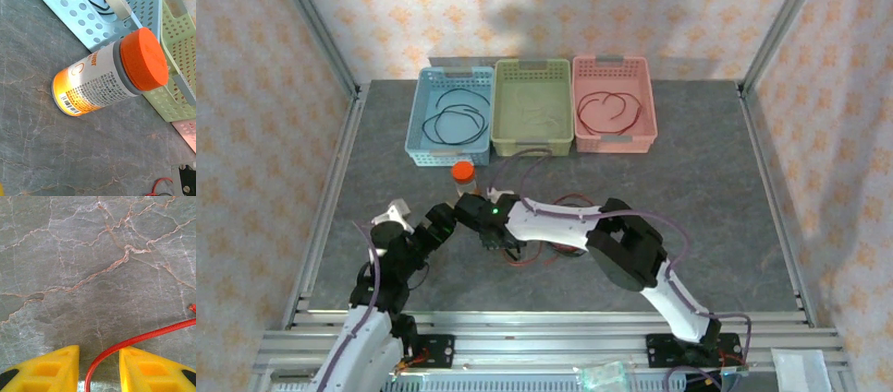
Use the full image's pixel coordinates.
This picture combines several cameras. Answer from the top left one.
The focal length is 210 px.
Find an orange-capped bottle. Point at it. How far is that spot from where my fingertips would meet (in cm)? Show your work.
Where the fingertips would meet: pixel (100, 191), depth ≈ 9.4 cm
Orange-capped bottle: pixel (111, 73), depth ≈ 17.3 cm
Ahead = object depth - fingertip depth = 17.3 - 9.4 = 7.9 cm
Right of the fingertips ≈ 1.0 cm
Down from the fingertips ≈ -6.8 cm
Straight-line distance = √(ahead² + right² + down²) = √(7.9² + 1.0² + (-6.8)²) = 10.5 cm
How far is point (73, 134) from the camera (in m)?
0.23
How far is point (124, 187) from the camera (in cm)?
28.2
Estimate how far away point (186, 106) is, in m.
0.38
